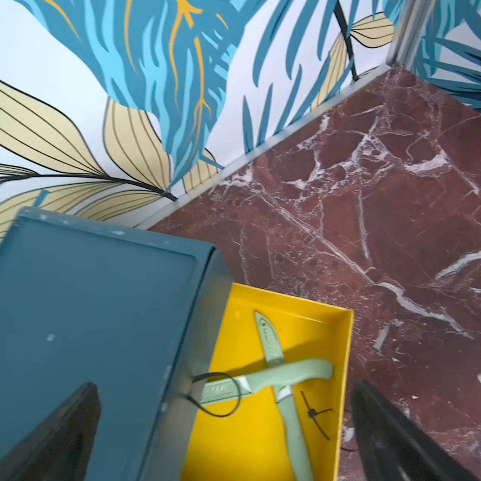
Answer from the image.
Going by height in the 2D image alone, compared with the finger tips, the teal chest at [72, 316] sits higher.
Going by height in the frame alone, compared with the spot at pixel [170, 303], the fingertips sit lower.
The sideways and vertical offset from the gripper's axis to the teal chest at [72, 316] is 4.5 inches to the left and 2.1 inches down.
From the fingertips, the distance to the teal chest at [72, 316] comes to 6.3 inches.
